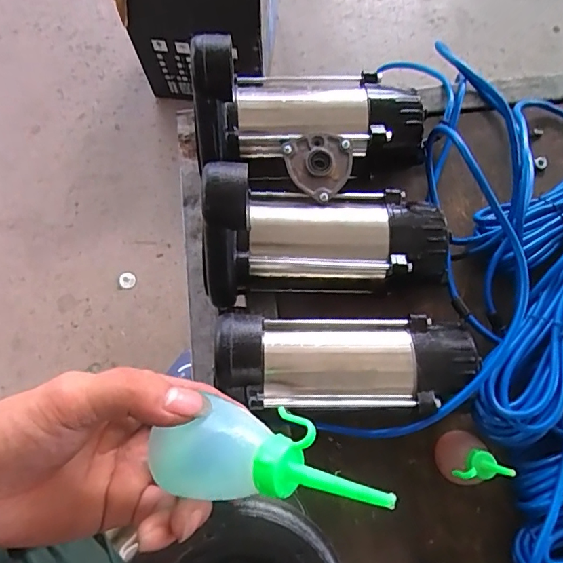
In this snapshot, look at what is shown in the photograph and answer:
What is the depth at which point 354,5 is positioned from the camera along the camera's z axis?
1.68 metres

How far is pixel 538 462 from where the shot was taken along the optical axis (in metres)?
0.44

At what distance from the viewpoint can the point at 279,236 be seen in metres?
0.46

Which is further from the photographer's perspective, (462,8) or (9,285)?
(462,8)

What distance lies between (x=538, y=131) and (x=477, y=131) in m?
0.08

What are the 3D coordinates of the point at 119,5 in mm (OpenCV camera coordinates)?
(-405, -688, 1168)

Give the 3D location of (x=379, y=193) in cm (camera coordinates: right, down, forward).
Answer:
(9.6, -8.6, 46.1)

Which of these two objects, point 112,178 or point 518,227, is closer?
point 518,227

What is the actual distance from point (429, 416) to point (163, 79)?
1.30 metres

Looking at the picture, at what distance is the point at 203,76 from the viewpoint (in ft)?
1.31

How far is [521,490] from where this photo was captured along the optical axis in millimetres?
437

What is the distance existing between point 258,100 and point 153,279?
950 mm

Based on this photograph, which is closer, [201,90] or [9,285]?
[201,90]

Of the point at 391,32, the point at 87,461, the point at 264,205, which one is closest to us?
the point at 87,461

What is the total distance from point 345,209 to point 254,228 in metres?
0.09

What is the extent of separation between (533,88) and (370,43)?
126.0cm

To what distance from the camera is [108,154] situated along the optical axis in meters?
1.46

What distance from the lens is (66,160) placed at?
1400 millimetres

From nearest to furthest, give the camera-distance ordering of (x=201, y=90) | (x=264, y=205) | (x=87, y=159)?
(x=201, y=90)
(x=264, y=205)
(x=87, y=159)

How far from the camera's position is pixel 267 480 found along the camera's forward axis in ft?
0.64

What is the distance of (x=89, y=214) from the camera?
4.510 feet

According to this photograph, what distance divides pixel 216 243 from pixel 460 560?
38.3 cm

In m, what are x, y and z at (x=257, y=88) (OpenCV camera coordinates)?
(-0.025, -0.199, 0.482)
